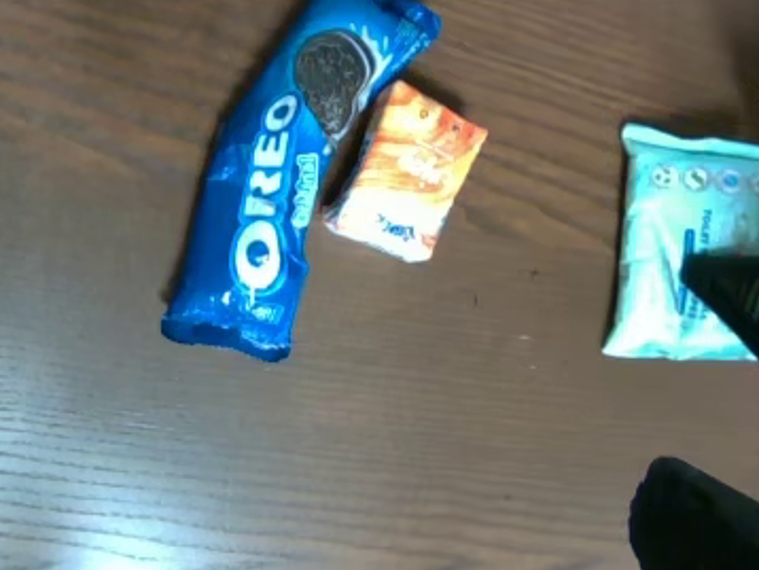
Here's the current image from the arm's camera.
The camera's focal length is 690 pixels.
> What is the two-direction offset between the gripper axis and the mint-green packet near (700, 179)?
21.4cm right, 5.5cm down
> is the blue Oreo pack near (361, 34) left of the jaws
no
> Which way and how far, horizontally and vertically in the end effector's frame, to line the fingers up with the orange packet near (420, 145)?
5.4cm right, 2.3cm down
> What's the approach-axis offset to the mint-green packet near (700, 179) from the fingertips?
27.9cm
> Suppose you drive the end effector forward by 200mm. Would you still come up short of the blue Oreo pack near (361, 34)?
yes
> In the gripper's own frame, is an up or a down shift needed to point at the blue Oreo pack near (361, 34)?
up
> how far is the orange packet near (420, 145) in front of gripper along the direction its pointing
23.4cm
